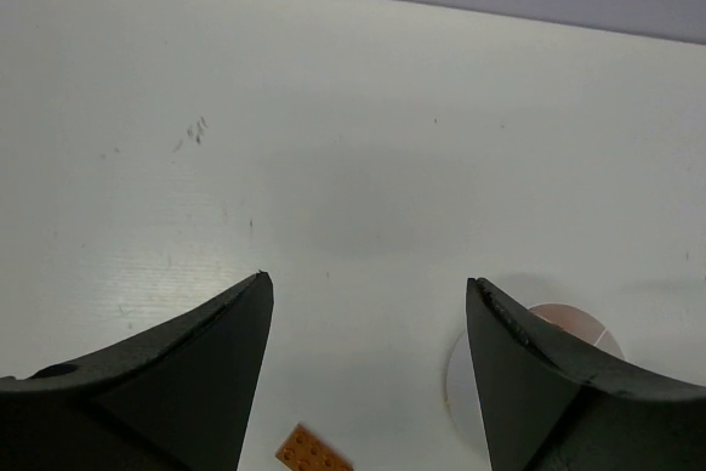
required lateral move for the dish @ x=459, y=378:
right
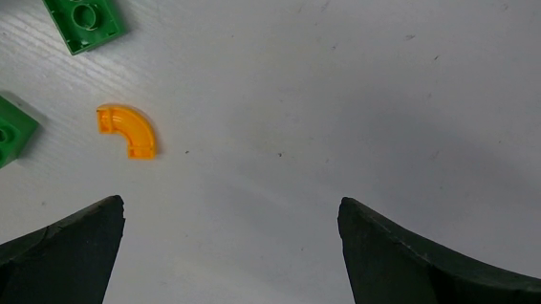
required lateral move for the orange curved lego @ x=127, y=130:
left
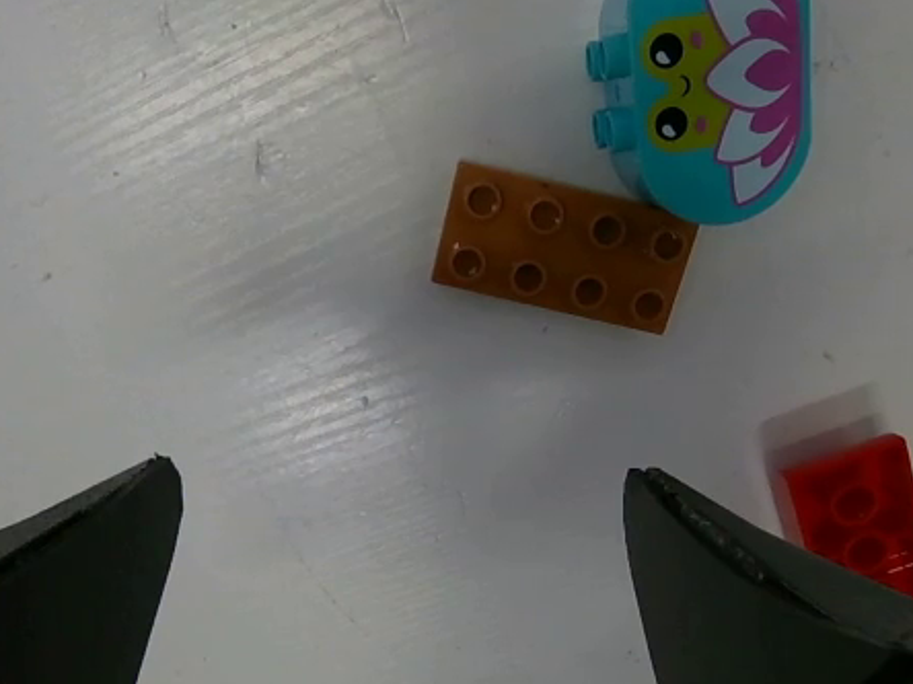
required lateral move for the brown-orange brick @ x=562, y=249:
right
